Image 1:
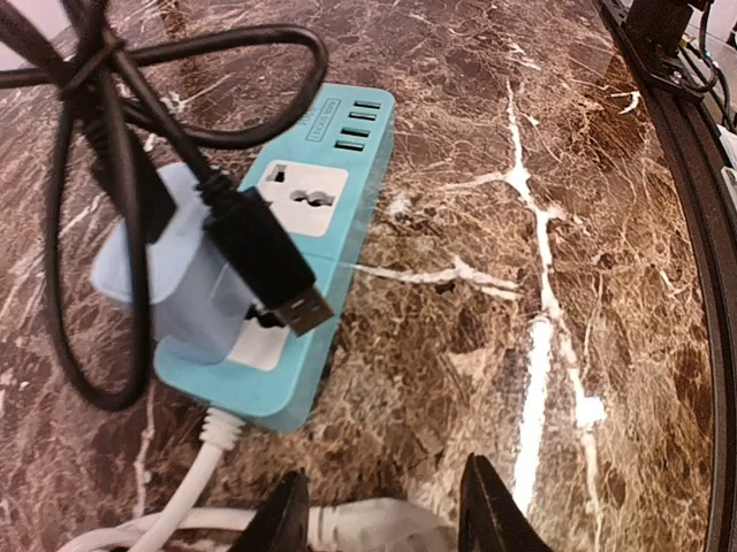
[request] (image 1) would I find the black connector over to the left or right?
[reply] left
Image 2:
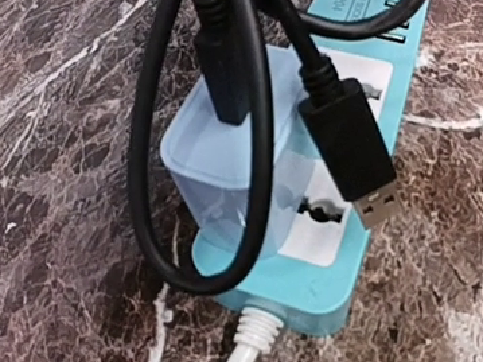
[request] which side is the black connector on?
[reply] right
